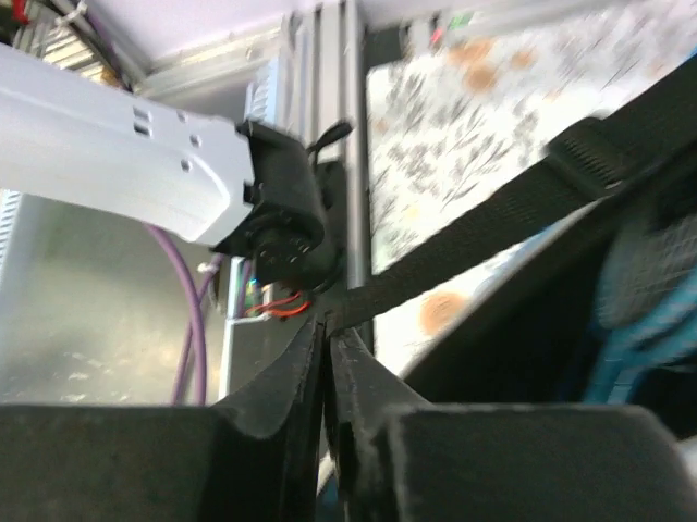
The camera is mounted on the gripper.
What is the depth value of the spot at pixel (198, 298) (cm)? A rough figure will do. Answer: That's 44 cm.
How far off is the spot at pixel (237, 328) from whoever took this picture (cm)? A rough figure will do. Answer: Maybe 42 cm.
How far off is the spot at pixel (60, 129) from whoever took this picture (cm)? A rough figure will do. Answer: Roughly 20 cm from the viewpoint.
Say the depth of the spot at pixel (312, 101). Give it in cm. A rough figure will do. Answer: Somewhere near 49 cm.
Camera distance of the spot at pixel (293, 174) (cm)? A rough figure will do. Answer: About 30 cm from the camera.
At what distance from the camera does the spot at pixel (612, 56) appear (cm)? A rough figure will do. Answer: 40 cm.
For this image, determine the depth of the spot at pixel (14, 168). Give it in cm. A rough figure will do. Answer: 21 cm.
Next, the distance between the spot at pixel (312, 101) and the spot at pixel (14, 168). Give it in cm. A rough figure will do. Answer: Around 33 cm.
